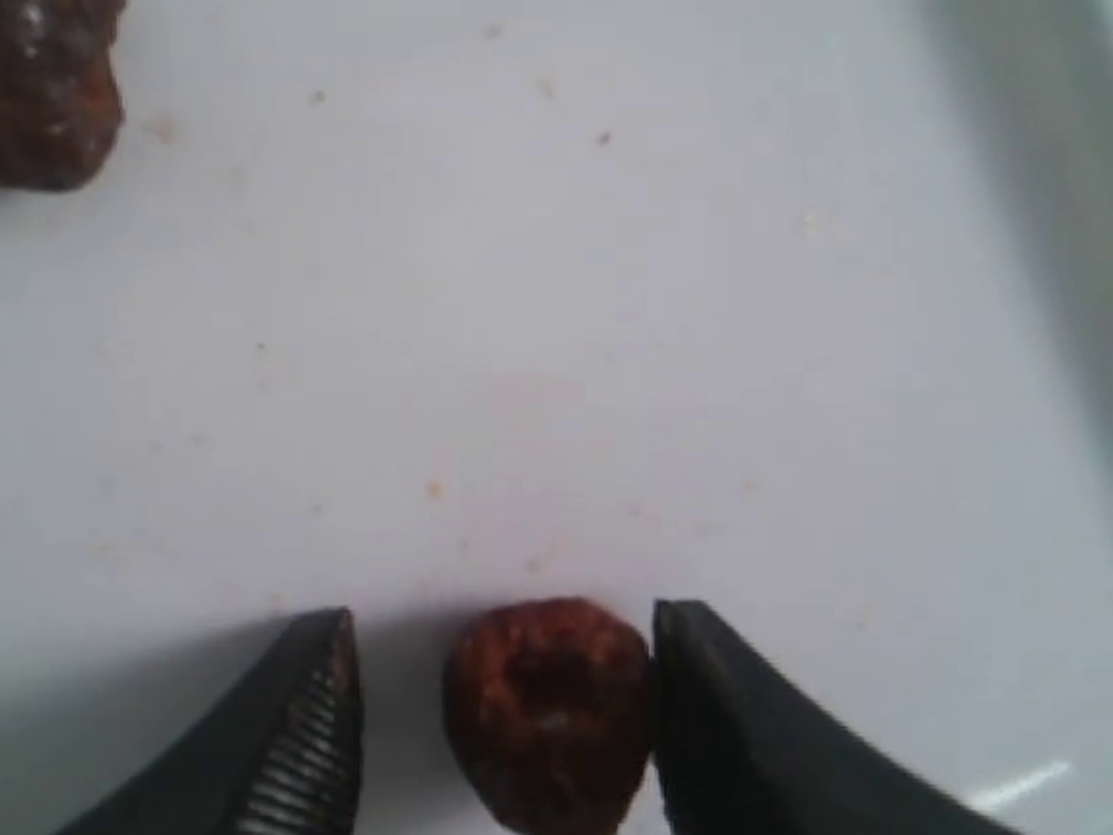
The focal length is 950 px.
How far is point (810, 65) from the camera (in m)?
0.111
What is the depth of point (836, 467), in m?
0.127
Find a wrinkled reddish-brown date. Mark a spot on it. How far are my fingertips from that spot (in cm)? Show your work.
Where the fingertips would meet: pixel (501, 677), depth ≈ 12.0 cm
Wrinkled reddish-brown date: pixel (550, 680), depth ≈ 10.7 cm
Forward = object depth - fingertip depth = 10.7 - 12.0 = -1.3 cm
Right of the fingertips ≈ 0.5 cm
Down from the fingertips ≈ -0.3 cm
Total distance = √(forward² + right² + down²) = √((-1.3)² + 0.5² + (-0.3)²) = 1.4 cm
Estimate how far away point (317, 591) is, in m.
0.120
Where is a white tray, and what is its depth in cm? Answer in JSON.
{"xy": [438, 309], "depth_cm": 11.3}
